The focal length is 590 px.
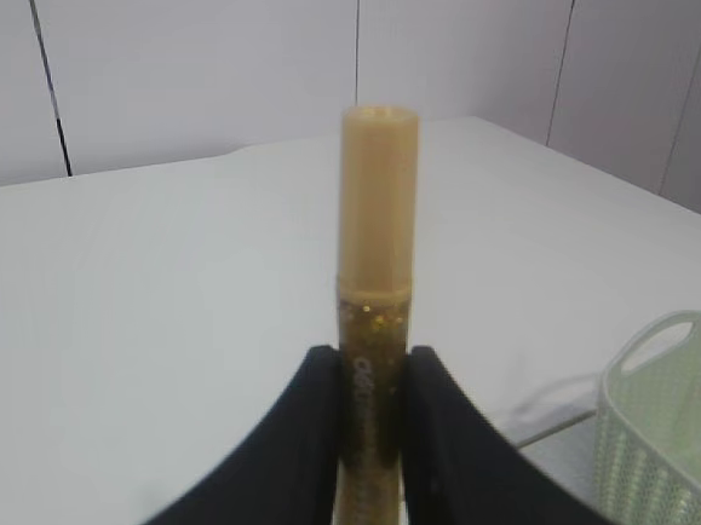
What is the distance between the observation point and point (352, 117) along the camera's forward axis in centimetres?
9.4

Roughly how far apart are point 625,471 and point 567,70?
86.0cm

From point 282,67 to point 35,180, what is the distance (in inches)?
13.59

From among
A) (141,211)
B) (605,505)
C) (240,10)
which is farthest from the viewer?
(240,10)

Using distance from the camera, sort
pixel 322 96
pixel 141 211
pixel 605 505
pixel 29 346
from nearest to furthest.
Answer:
pixel 605 505, pixel 29 346, pixel 141 211, pixel 322 96

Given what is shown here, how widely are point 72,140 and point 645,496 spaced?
2.350ft

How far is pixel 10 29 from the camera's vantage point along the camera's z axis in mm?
657

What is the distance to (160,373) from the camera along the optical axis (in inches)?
17.04

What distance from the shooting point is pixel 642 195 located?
2.309 feet

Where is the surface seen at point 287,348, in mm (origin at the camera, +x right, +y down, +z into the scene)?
(-48, 65, 455)

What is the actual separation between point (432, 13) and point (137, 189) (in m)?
0.483

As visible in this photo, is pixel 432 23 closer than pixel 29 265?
No

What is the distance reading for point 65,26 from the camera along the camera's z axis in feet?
2.222

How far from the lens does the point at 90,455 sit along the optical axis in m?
0.371

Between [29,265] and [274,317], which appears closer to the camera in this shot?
[274,317]

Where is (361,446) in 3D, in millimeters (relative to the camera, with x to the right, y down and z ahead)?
(2, 34, 113)

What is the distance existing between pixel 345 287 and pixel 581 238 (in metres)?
0.561

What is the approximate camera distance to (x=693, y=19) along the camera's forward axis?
1.045 metres

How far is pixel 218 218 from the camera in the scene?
64.3 cm

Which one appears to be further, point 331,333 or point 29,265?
point 29,265

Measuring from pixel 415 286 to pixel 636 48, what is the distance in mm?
773

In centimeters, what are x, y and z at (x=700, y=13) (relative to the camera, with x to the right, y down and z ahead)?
(62.8, -44.7, 104.6)

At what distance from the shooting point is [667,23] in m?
1.027
